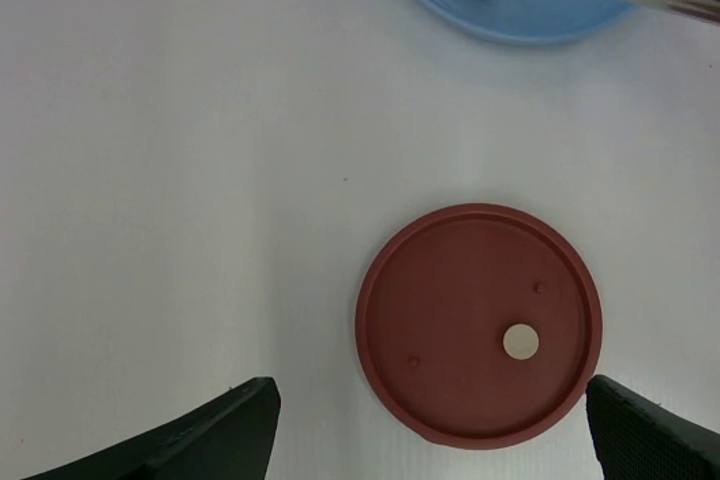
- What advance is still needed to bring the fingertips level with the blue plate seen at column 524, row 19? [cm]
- ~28.1cm.
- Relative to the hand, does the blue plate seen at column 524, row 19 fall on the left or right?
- Right.
